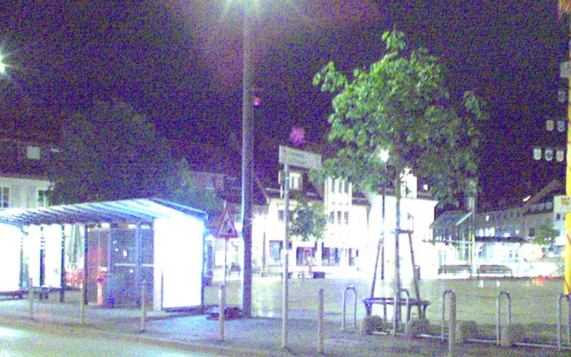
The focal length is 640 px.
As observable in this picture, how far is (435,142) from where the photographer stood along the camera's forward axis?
38.8 ft

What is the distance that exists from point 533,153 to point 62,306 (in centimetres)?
1642

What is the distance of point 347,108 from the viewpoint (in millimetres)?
11941

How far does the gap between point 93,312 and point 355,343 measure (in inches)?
331

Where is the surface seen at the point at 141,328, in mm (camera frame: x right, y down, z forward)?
(-2801, 2829, 12170)

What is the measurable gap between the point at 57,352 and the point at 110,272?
7.92 m

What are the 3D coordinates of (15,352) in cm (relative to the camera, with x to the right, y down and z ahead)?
(-411, 257, 942)

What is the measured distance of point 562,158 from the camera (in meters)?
23.6

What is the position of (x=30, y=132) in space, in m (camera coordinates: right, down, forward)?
(-17.16, -3.00, 43.17)

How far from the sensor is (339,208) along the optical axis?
5822 centimetres

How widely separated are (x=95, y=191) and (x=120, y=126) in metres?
3.66

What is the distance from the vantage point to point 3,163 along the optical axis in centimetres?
4023

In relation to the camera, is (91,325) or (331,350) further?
(91,325)

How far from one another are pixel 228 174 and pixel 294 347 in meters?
44.6

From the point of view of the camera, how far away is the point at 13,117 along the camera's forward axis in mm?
44136

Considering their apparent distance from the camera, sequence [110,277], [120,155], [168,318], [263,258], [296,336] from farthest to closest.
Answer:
[263,258] > [120,155] > [110,277] > [168,318] > [296,336]

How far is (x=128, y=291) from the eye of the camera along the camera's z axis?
1635 cm

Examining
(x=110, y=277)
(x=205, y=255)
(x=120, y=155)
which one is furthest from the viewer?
(x=120, y=155)

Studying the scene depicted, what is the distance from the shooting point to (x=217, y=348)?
9636 millimetres

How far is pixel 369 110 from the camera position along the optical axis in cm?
1119

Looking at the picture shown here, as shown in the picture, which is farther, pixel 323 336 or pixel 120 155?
pixel 120 155

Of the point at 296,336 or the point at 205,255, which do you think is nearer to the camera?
the point at 296,336

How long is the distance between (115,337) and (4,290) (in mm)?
10364
